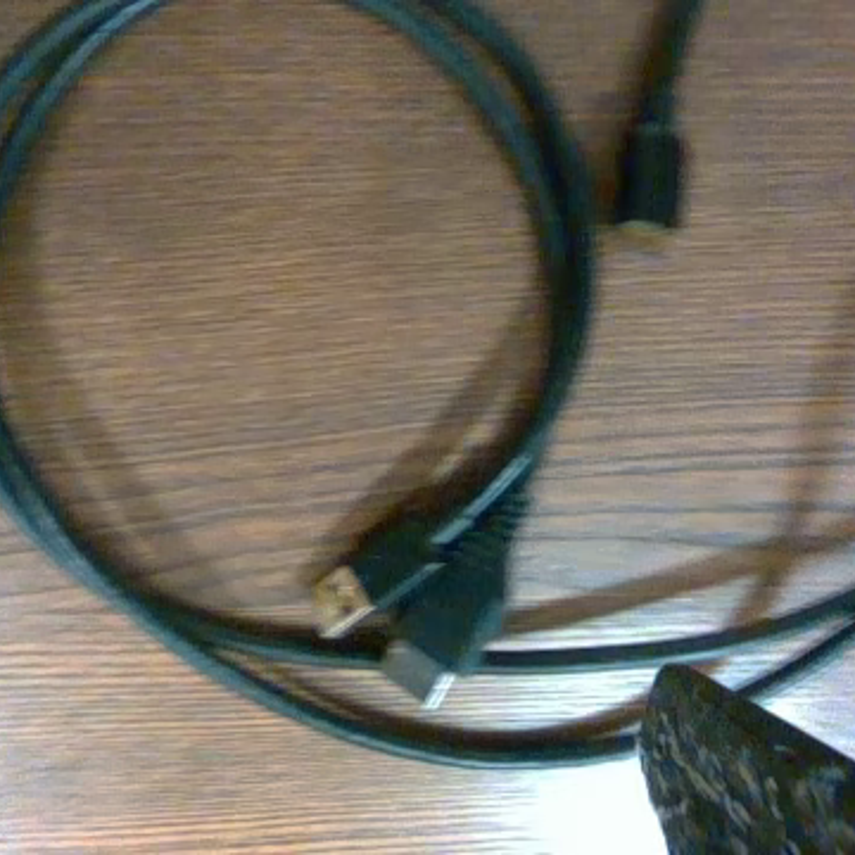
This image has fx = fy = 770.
Query: The small plug at (393,561) — depth, in cm? Number only.
Result: 17.1
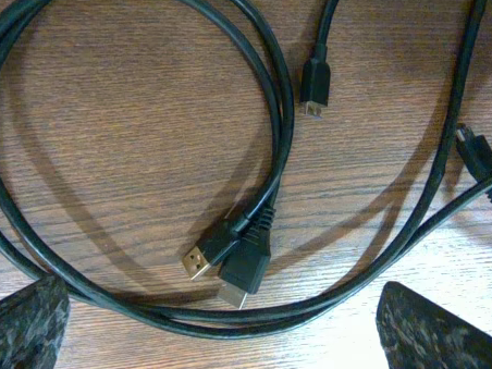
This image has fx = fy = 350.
Query: The small plug at (315,70) — depth, in cm? Number only.
Result: 17.2
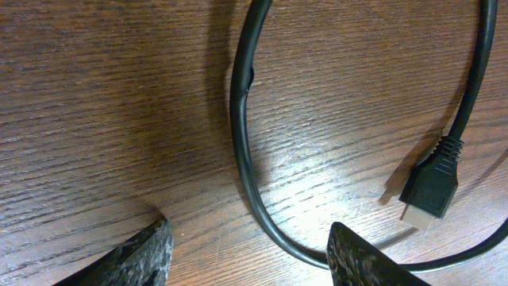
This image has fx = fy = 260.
Query: The plug at (431,186) — depth, in cm? Number only.
Result: 13.6
